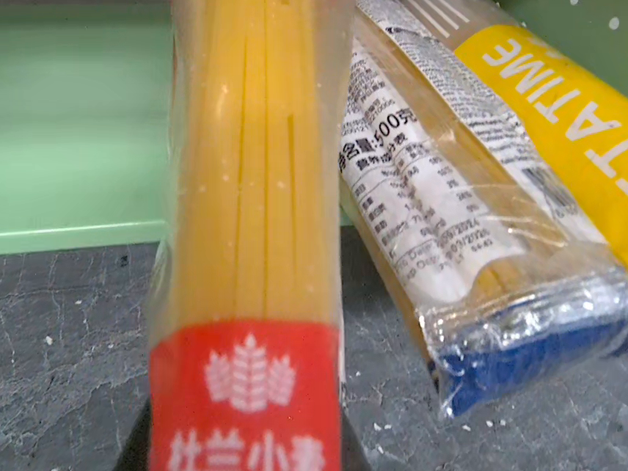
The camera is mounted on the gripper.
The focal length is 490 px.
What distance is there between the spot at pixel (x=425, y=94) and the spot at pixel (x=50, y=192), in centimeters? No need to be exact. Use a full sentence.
Taking depth into account, the spot at pixel (x=425, y=94) and the spot at pixel (x=50, y=192) are 15cm apart.
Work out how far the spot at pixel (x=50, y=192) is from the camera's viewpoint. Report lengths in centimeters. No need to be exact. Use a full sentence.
From where the picture was taken, the spot at pixel (x=50, y=192) is about 18cm away.
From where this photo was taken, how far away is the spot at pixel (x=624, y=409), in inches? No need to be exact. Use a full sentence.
Measured from the camera, the spot at pixel (x=624, y=409) is 13in away.
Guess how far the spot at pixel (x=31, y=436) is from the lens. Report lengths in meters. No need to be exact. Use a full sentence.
Looking through the camera, the spot at pixel (x=31, y=436) is about 0.25m away.
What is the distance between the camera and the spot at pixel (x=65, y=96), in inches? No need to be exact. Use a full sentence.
The z-distance from the camera to the spot at pixel (x=65, y=96) is 9in.
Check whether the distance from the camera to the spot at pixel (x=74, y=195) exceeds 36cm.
no
